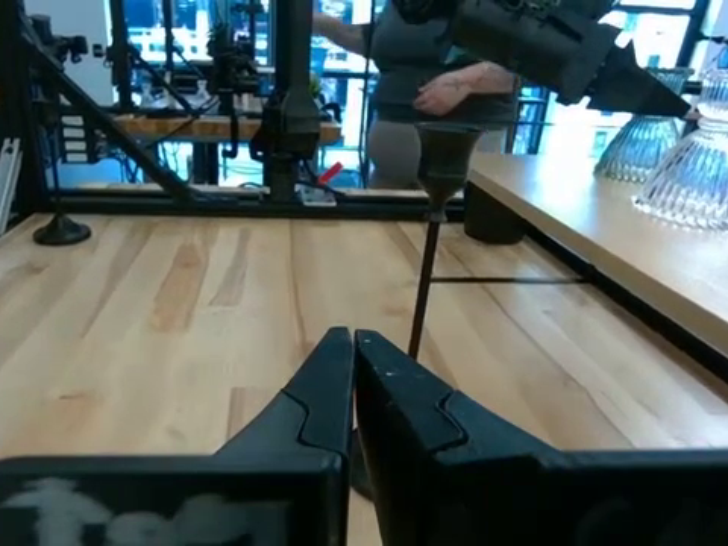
The point at (x=492, y=420) appears at a camera distance of 6.7 centimeters.
In this image, the depth of the point at (x=164, y=322) is roughly 43.7 centimeters.
Of the point at (x=56, y=361) and the point at (x=493, y=267), the one with the larger depth is the point at (x=493, y=267).
The estimated depth of the point at (x=138, y=135) from the camera is 158.8 centimeters.
The estimated depth of the point at (x=564, y=414) from the camera is 37.7 centimeters.
From the viewpoint of this photo, the point at (x=378, y=466) is 8.5 centimeters away.
Measured point to point, the point at (x=138, y=135) and the point at (x=164, y=322) are 138.4 centimeters apart.
